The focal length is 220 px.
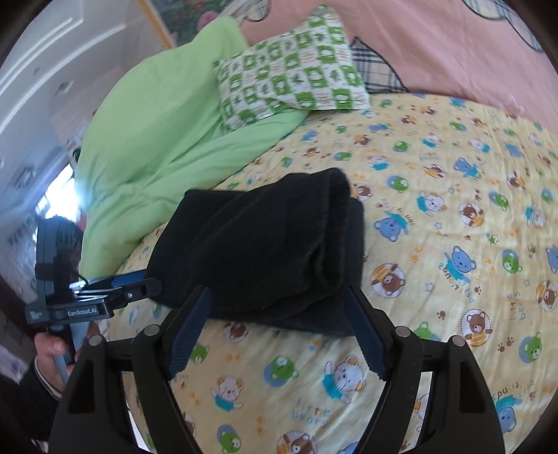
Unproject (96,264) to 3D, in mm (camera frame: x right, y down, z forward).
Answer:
(-372, 71, 321)

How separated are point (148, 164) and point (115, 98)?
28.7 cm

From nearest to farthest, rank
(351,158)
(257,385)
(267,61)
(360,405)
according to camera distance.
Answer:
(360,405) → (257,385) → (351,158) → (267,61)

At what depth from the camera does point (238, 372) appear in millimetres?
151

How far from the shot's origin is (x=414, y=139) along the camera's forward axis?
24.0 cm

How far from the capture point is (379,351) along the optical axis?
6.3cm

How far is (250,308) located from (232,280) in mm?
26

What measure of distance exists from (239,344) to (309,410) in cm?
8.7

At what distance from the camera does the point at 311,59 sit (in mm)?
308

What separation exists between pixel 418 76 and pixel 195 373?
0.539 meters

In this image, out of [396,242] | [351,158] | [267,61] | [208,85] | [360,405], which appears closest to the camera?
[360,405]

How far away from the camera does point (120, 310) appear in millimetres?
268

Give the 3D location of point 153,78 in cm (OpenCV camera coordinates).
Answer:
(-36.5, -44.8, 43.5)

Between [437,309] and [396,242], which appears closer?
[437,309]

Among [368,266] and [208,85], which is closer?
[368,266]

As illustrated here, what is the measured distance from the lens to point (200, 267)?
0.173m

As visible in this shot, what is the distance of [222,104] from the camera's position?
428 mm

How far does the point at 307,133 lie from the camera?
1.232 feet

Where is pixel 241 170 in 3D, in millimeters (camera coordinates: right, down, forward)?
(-71, -117, 408)

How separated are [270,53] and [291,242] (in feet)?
1.443

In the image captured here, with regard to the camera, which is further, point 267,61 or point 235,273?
point 267,61

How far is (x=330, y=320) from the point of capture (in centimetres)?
13.5

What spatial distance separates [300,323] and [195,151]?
418 millimetres
